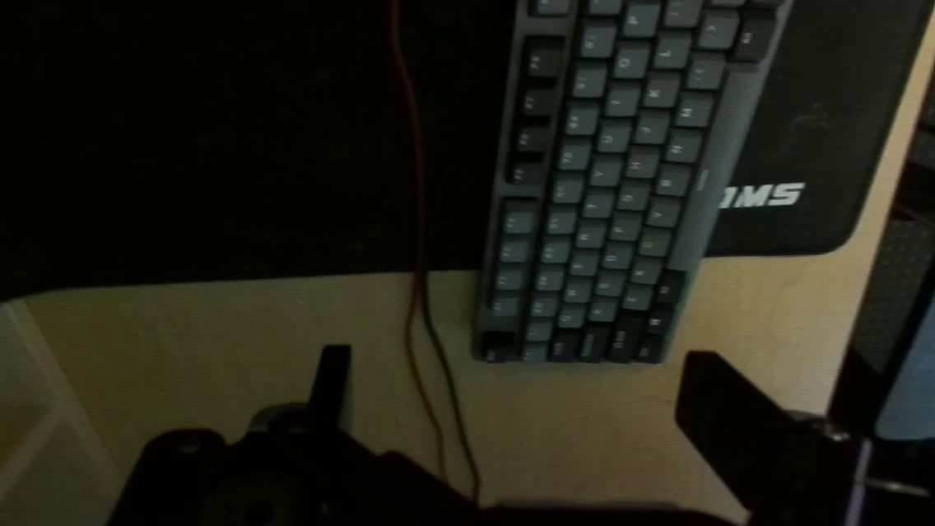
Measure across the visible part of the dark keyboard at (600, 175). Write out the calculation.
Physical size ≈ 12.4 cm
Endpoints: (497, 161), (723, 192)
Size in pixels = sqrt((723 - 497)^2 + (192 - 161)^2) = 228 px
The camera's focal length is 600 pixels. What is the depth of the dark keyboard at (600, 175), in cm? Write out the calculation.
Depth = focal length * physical size / size in pixels = 600 * 12.4 / 228 = 32.6 cm
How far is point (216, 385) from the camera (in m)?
0.47
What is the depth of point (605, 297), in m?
0.37
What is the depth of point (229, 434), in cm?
50.3
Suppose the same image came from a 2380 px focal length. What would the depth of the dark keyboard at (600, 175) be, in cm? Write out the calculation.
Depth = focal length * physical size / size in pixels = 2380 * 12.4 / 228 = 129.4 cm
